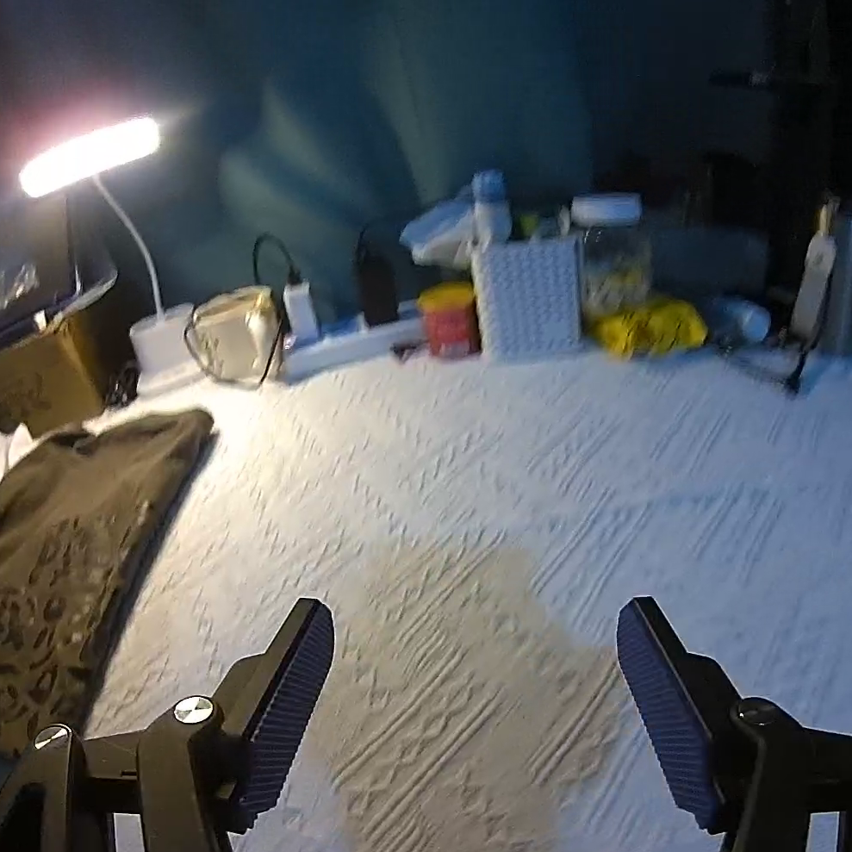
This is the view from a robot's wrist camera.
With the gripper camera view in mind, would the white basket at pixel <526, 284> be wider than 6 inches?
No.
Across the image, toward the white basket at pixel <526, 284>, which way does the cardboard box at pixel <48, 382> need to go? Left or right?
Right.
